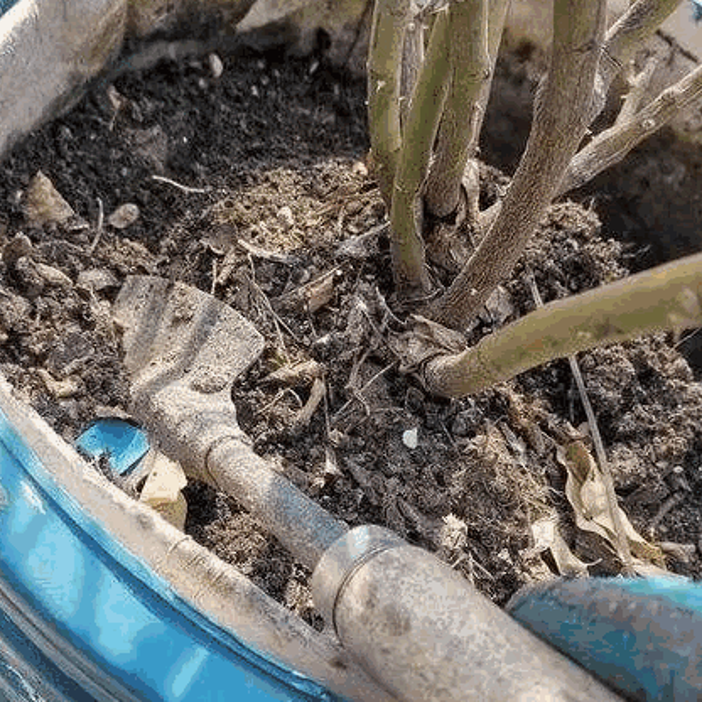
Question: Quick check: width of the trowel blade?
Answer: 5.6 centimetres

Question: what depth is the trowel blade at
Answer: 68.9 centimetres

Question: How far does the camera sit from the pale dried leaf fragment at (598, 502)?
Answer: 68.6 centimetres

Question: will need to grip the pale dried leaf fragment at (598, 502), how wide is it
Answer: 1.6 centimetres

